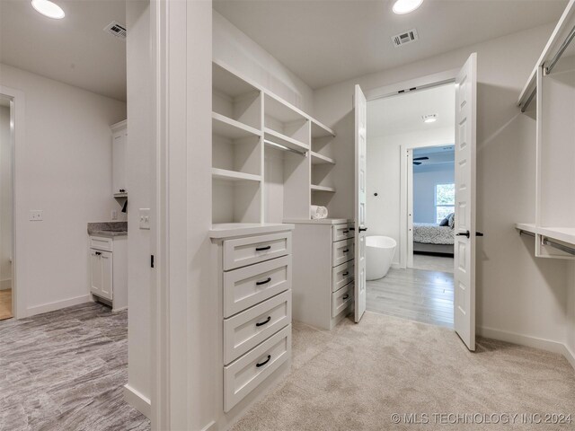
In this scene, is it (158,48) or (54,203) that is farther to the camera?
(54,203)

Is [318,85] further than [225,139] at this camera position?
Yes

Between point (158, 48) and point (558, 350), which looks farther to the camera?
point (558, 350)

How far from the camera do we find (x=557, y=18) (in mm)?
2135

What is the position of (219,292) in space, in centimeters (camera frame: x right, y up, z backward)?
(-34, -38, -134)

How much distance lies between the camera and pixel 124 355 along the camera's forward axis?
6.91ft

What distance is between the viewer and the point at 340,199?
3.18 metres

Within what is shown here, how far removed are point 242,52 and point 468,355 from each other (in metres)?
3.09

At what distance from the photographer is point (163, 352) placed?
117 cm

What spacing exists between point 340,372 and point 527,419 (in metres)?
1.00

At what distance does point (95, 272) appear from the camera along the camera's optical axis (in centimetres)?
323

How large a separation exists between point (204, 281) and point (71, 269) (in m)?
2.90

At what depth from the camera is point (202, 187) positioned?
1.33 m

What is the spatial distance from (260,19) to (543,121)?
2.14m

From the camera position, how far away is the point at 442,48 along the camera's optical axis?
256cm

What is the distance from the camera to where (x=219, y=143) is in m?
2.10

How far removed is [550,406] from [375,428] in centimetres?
105

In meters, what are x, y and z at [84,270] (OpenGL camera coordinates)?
(-2.53, -0.69, -3.33)

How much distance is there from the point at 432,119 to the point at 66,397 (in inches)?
217

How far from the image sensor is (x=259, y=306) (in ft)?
5.05

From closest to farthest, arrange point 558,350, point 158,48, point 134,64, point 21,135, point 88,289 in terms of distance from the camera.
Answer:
point 158,48 → point 134,64 → point 558,350 → point 21,135 → point 88,289

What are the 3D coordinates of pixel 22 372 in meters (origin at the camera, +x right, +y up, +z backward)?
(-1.85, -1.09, -1.87)

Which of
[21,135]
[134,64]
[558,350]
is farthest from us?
[21,135]
